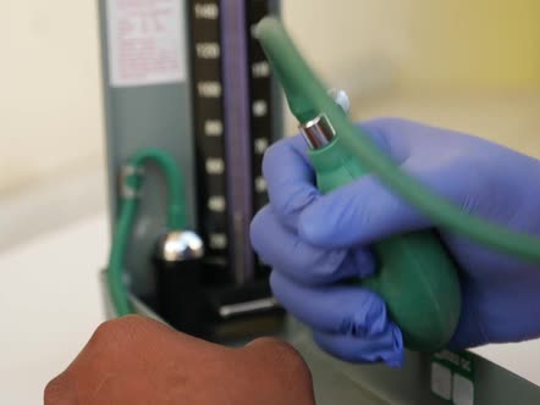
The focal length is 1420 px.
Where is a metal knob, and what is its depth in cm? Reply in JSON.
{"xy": [180, 247], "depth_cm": 80.1}
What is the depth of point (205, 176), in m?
0.831
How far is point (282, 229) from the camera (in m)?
0.684
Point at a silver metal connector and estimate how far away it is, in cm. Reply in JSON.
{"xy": [323, 123], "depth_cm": 61.2}
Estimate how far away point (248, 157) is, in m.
0.825
